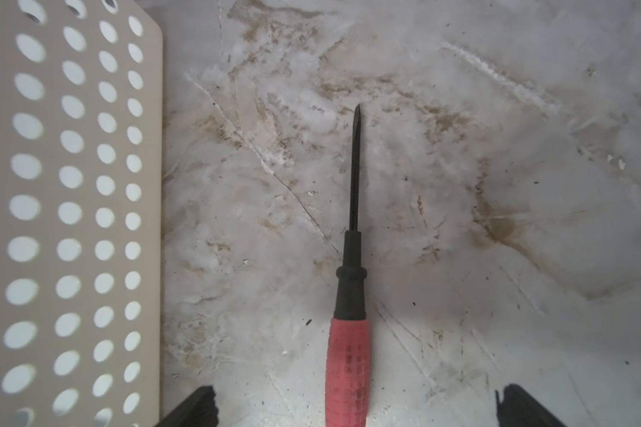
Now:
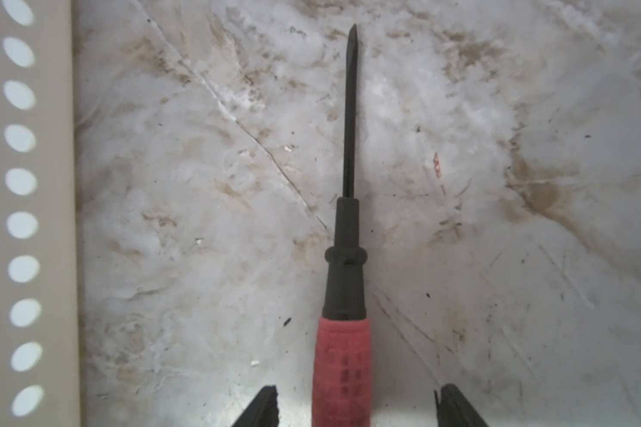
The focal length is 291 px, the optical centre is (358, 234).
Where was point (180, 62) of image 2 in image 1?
[235, 132]
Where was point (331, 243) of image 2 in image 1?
[340, 264]
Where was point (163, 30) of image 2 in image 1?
[224, 110]
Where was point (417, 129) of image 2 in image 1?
[405, 178]
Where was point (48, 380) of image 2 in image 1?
[143, 359]
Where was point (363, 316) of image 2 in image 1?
[363, 317]
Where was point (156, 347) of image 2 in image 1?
[213, 340]
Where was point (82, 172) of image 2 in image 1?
[165, 211]
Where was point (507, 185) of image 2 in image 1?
[474, 220]
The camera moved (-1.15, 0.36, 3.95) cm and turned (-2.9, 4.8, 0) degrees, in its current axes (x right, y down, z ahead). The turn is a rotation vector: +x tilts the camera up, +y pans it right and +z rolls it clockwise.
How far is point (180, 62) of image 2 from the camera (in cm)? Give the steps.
In image 1: (235, 132)
Lens distortion: small, but non-square pixels can throw off triangulation
Estimated depth ≈ 12.5 cm
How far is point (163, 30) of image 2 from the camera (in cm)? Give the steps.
In image 1: (224, 110)
Lens distortion: small, but non-square pixels can throw off triangulation
Estimated depth ≈ 12.6 cm
